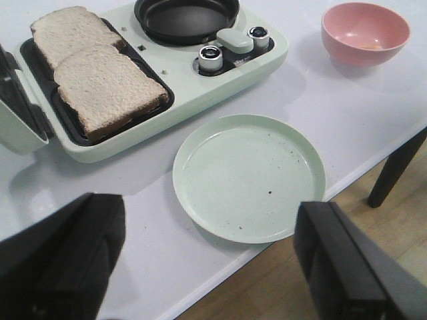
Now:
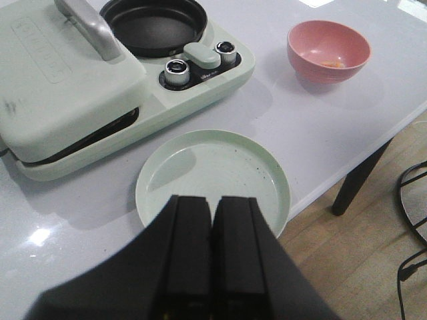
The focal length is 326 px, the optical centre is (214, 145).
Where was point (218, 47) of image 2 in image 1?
[251, 32]
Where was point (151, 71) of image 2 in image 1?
[186, 58]
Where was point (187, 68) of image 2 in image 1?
[220, 54]
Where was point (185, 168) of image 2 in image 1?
[219, 151]
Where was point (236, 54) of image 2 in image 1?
[269, 39]
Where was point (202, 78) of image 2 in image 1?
[235, 63]
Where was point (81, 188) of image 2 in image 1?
[121, 170]
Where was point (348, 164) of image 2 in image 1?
[386, 147]
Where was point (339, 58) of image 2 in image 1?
[377, 40]
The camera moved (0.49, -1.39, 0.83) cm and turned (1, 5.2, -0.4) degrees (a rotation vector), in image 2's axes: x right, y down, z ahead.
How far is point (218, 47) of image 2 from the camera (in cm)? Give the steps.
Same point in image 1: (251, 32)
Lens distortion: small
Without the rotation = (251, 32) rotated by (-1, -5.2, 0.4) degrees = (222, 39)
Disparity in y = 39 − 47 = -8 px, too small to triangulate
Estimated depth ≈ 47.2 cm
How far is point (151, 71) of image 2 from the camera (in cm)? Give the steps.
Same point in image 1: (186, 58)
Lens distortion: small
Without the rotation = (186, 58) rotated by (-1, -5.2, 0.4) degrees = (157, 63)
Disparity in y = 63 − 71 = -8 px, too small to triangulate
Estimated depth ≈ 45.9 cm
